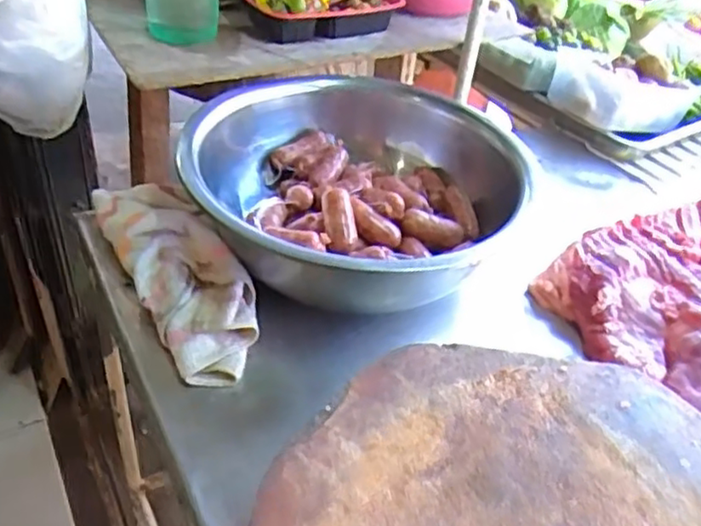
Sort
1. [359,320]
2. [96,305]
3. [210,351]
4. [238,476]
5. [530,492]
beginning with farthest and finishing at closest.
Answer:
[96,305]
[359,320]
[210,351]
[238,476]
[530,492]

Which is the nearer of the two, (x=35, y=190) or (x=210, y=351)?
(x=210, y=351)

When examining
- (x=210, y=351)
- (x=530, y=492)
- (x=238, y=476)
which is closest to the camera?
(x=530, y=492)

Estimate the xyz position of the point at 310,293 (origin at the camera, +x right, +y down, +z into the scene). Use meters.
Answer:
(-0.039, 0.030, 0.667)

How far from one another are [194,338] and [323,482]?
234mm

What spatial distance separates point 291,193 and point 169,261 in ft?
0.52

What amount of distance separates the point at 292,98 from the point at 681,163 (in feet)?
2.17

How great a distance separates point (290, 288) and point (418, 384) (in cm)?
20.5

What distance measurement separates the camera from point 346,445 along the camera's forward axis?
465 millimetres

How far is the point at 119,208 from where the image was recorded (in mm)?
727

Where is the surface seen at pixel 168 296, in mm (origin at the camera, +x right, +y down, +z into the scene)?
(-175, 32, 653)

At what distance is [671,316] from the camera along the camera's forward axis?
2.315ft

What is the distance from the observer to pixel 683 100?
109.3 centimetres

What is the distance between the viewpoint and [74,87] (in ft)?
2.79

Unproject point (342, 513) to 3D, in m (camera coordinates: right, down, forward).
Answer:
(-0.005, 0.156, 0.425)

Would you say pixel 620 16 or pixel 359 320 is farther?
pixel 620 16

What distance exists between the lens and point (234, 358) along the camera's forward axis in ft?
2.05

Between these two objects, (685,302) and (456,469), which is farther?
(685,302)

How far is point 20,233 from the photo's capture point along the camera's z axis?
1.13m

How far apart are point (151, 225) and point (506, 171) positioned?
38.6cm

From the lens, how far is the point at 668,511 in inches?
17.86

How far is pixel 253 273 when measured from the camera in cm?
68.8

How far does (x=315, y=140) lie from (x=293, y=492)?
1.666 ft
